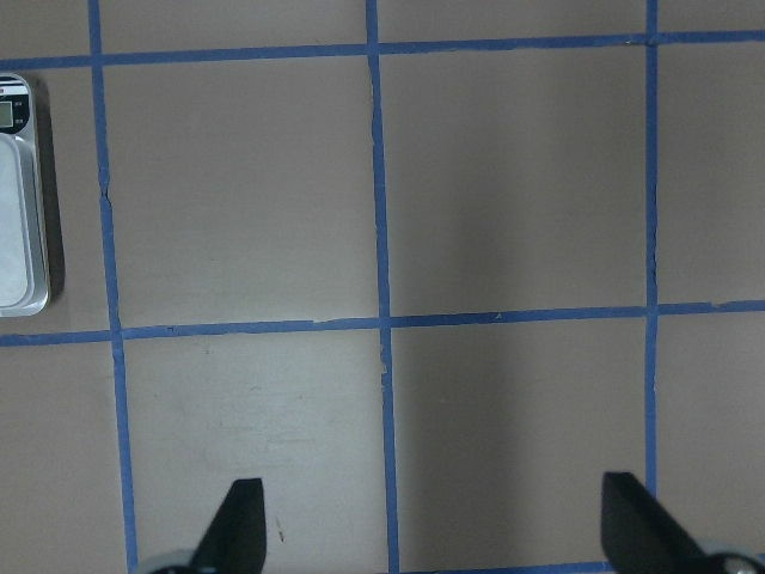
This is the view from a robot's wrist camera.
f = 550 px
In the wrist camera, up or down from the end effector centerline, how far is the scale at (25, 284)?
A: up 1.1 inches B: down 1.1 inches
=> A
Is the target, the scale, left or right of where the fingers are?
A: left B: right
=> A
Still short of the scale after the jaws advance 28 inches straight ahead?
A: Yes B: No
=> B
